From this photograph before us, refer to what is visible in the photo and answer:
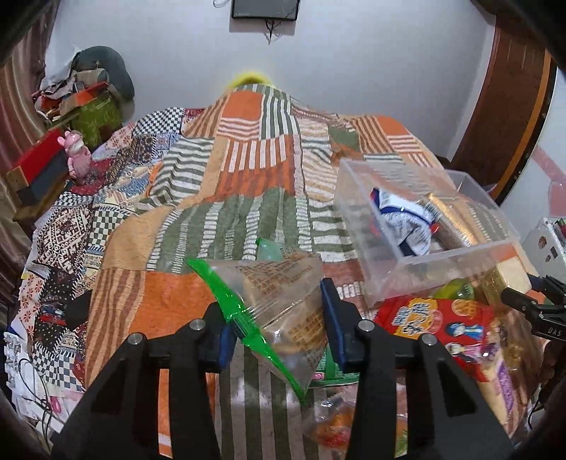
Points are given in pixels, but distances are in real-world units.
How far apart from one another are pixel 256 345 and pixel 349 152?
0.56 metres

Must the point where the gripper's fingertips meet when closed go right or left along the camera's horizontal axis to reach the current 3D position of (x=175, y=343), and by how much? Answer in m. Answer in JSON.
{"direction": "left", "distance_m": 0.038}

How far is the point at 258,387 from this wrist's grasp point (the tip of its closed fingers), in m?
0.10

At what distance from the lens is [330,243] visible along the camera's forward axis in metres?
0.26

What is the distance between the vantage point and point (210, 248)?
24.8 centimetres

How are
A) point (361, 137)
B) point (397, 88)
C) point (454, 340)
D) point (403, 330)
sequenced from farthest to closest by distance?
point (397, 88), point (361, 137), point (403, 330), point (454, 340)

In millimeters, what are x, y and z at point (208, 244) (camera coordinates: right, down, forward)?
(-91, 19, 253)

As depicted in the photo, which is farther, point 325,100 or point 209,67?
point 325,100

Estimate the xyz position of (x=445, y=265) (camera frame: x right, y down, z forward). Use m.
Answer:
(0.158, 0.035, 0.167)

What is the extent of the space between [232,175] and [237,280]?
15.84 inches

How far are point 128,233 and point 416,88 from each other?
6.849 feet

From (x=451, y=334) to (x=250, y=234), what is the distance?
222mm

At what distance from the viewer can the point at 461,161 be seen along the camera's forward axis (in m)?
1.64

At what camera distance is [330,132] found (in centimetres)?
54.3

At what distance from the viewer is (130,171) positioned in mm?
562

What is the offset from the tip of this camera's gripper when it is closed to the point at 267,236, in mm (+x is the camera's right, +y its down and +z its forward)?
(-19, -27, 119)

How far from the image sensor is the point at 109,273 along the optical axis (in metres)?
0.23

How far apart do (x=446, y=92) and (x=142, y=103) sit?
2.59 metres

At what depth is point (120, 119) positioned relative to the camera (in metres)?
1.10

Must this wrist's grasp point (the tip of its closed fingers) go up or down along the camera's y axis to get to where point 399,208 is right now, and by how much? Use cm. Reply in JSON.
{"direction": "up", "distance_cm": 5.9}

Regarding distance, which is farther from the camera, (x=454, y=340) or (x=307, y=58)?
(x=307, y=58)

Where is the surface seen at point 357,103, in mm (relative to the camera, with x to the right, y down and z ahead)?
(574, -985, 1424)

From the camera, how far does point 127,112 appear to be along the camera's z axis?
114.1 centimetres

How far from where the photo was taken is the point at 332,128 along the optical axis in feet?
1.86

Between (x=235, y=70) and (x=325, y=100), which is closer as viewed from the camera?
(x=235, y=70)

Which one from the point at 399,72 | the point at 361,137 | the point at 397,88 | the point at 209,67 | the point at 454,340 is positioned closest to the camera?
the point at 454,340

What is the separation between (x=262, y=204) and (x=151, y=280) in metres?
0.17
